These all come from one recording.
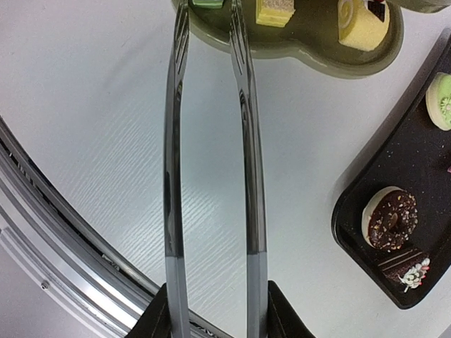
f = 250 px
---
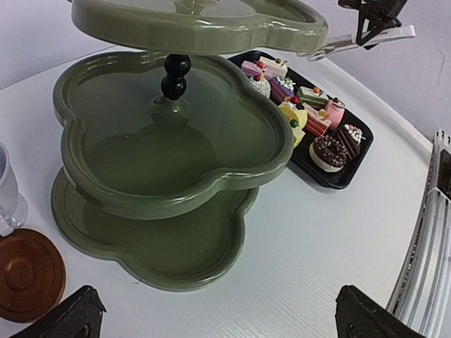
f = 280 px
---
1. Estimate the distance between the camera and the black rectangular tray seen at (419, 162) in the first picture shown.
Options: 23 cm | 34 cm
23 cm
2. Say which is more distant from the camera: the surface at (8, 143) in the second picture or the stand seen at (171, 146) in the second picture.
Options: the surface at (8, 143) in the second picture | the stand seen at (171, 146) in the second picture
the surface at (8, 143) in the second picture
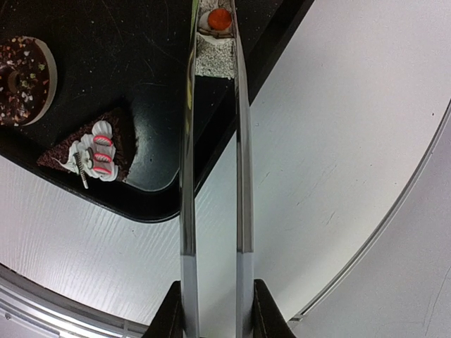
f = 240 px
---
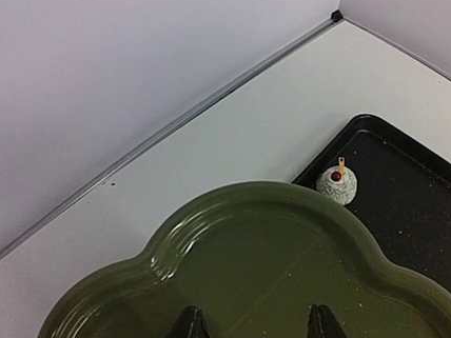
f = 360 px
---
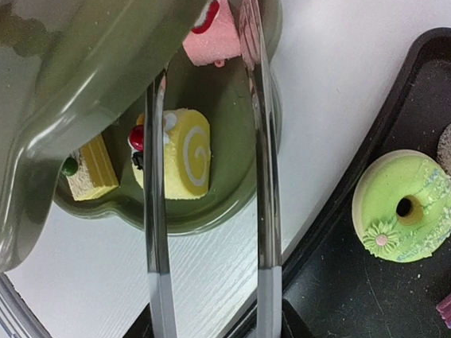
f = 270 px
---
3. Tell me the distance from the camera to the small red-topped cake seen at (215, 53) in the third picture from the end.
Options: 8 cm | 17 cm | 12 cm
12 cm
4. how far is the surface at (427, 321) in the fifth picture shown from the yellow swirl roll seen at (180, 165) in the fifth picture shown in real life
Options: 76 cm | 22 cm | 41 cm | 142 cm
22 cm
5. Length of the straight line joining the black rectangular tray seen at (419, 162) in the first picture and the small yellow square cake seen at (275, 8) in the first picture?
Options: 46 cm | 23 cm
23 cm
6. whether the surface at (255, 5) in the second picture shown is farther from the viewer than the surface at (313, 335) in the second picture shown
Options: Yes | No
No
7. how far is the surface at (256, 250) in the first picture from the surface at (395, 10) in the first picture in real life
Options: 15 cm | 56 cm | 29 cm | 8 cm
29 cm
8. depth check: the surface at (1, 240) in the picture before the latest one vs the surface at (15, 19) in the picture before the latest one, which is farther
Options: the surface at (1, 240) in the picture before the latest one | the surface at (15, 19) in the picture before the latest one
the surface at (1, 240) in the picture before the latest one
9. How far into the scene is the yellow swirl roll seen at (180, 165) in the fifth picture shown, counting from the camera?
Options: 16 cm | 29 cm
16 cm
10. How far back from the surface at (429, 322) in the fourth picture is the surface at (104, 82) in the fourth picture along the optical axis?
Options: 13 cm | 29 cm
29 cm
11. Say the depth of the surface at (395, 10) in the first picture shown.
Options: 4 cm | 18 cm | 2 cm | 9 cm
18 cm
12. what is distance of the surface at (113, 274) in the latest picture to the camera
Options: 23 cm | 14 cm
23 cm
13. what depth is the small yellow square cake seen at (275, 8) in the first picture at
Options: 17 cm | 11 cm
17 cm
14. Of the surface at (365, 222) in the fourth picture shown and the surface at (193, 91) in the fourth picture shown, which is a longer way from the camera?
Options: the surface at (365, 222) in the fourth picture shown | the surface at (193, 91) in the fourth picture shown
the surface at (193, 91) in the fourth picture shown
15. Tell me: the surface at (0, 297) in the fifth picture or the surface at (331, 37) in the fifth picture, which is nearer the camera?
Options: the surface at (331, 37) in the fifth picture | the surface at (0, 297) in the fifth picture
the surface at (331, 37) in the fifth picture
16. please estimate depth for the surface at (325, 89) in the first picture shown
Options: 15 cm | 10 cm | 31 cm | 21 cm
21 cm
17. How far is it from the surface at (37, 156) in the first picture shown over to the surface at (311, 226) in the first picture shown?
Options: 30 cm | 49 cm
30 cm
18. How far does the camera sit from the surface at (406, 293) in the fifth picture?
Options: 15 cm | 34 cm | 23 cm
15 cm
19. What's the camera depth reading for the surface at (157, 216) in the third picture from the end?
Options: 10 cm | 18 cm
18 cm
